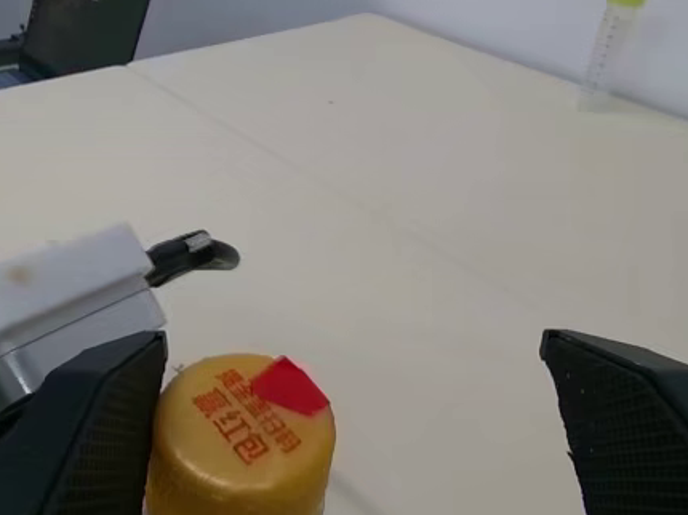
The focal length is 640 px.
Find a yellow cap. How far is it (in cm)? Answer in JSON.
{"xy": [240, 466], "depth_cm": 8.9}
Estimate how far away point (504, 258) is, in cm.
42.4
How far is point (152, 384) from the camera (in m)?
0.092
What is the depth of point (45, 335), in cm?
12.9
